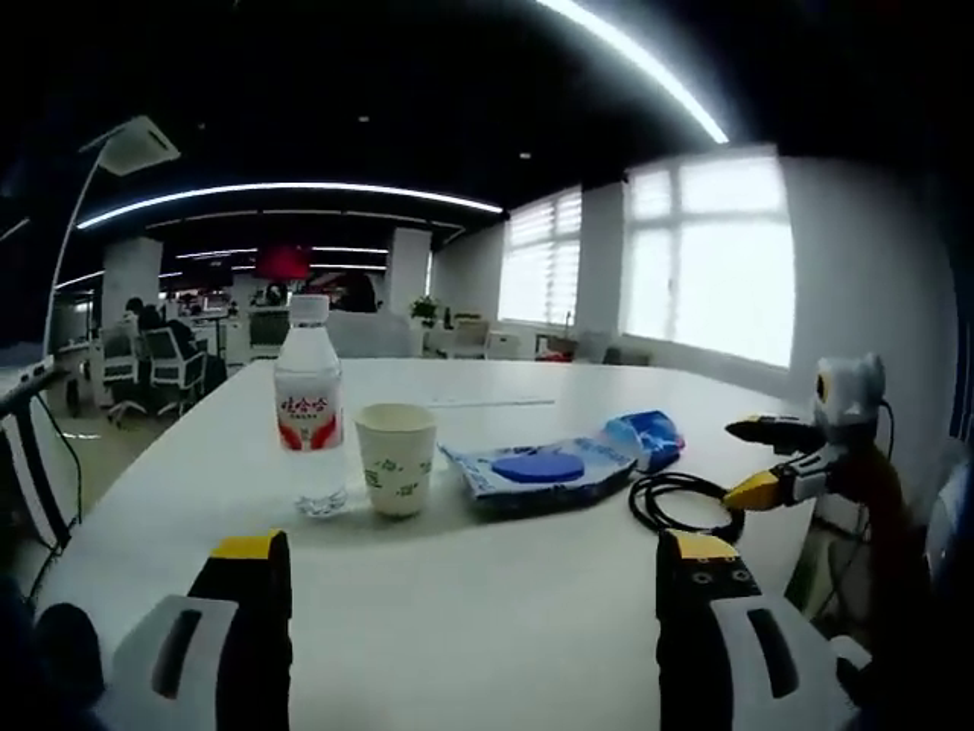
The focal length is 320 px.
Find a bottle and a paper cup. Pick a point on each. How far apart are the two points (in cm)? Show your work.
Bottle: pixel (309, 366), depth ≈ 20.6 cm
Paper cup: pixel (397, 433), depth ≈ 22.6 cm
Difference in the image plane ≈ 7.9 cm
Depth difference = 22.6 - 20.6 = 2.0 cm
Distance = √(difference in the image plane² + depth difference²) = √(7.9² + 2.0²) = 8.1 cm
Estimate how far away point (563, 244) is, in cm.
347.9
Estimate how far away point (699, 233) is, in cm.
196.2
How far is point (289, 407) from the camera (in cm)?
20.1
